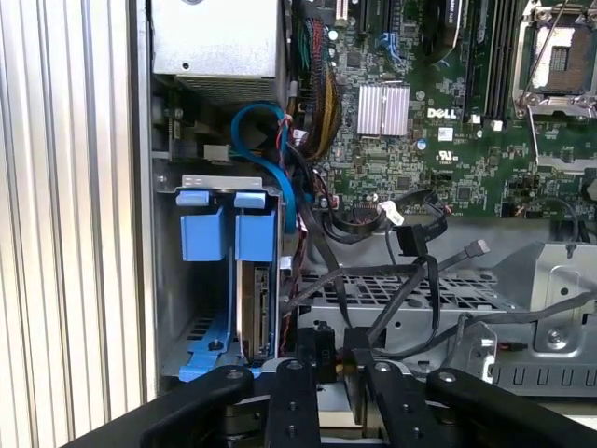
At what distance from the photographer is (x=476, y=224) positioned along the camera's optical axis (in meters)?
0.356

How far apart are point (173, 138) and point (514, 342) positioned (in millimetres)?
277

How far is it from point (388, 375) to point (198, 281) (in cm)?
21.8

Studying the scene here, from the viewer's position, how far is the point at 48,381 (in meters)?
0.386

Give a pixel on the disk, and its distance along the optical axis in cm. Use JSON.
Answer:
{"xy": [253, 313], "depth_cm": 21.9}

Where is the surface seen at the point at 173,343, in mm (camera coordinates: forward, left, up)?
(247, 85, -78)

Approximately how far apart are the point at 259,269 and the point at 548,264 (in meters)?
0.212

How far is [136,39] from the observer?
0.581 ft

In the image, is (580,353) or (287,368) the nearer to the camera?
(287,368)

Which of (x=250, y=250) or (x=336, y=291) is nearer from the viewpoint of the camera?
(x=250, y=250)

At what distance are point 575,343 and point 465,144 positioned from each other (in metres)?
0.182

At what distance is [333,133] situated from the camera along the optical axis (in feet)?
0.863

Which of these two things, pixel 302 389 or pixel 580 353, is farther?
pixel 580 353

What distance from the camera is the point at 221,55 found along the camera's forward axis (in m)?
0.183

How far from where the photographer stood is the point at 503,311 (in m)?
0.272

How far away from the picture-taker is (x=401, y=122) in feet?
1.051

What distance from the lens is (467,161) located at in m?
0.335

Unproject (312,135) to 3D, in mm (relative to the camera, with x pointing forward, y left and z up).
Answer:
(265, -10, 67)
